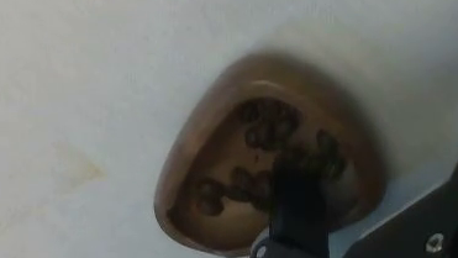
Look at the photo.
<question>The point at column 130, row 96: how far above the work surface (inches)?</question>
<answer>Its height is 0.0 inches.</answer>
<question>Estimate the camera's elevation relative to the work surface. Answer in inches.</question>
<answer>The camera is at 9.9 inches.</answer>
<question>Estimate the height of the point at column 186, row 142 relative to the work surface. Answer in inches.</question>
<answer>Its height is 1.0 inches.</answer>
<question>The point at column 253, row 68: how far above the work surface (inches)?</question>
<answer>Its height is 0.8 inches.</answer>
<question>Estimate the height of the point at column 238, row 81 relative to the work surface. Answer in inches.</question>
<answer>Its height is 0.9 inches.</answer>
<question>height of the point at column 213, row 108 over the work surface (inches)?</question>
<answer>Its height is 1.0 inches.</answer>
